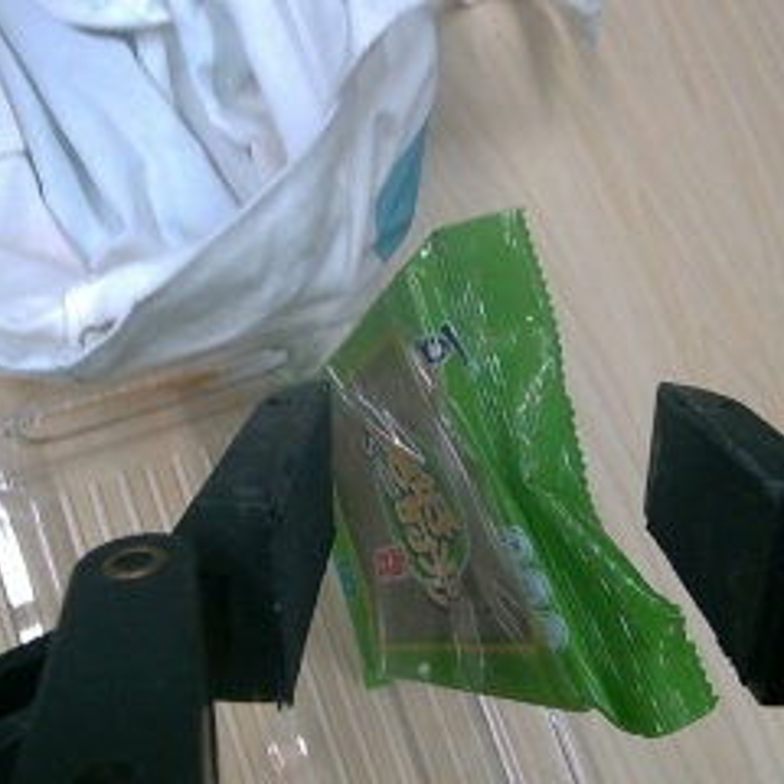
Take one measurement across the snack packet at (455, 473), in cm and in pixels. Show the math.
Physical size ≈ 10.5 cm
Edges: (382, 291), (550, 706)
Apparent size = √((550 − 382)² + (706 − 291)²) = 448 px
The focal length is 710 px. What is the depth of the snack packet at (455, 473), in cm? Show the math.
Depth = focal length × physical size / apparent size = 710 × 10.5 / 448 = 16.6 cm
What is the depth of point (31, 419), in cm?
26.1
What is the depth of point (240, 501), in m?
0.069
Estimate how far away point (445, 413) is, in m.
0.163
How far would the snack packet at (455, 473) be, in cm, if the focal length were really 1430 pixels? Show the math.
Depth = focal length × physical size / apparent size = 1430 × 10.5 / 448 = 33.5 cm
